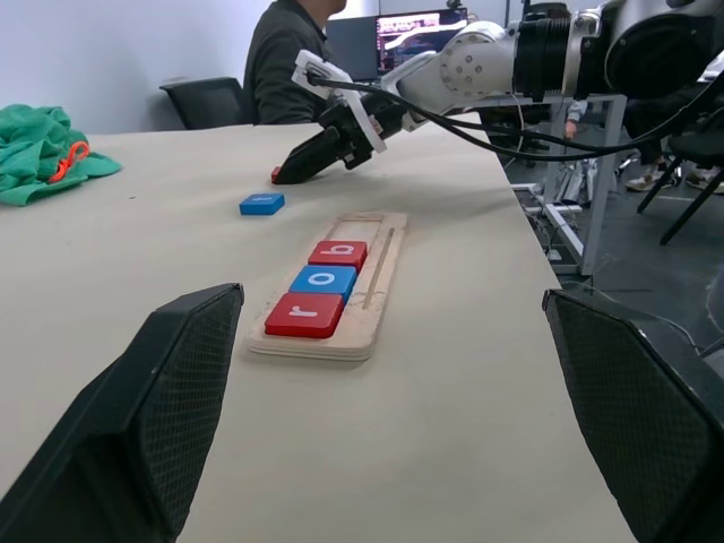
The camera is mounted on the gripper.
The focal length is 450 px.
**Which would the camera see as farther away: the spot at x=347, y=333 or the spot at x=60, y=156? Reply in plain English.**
the spot at x=60, y=156

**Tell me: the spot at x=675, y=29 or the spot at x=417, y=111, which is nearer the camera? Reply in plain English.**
The spot at x=675, y=29 is nearer the lens.

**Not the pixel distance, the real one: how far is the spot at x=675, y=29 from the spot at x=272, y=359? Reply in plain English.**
I'd say 29.4 cm.

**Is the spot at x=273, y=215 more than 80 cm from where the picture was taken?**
nope

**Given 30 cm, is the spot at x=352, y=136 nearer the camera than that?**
nope

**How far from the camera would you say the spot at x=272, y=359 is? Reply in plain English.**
Depth: 19.1 cm.

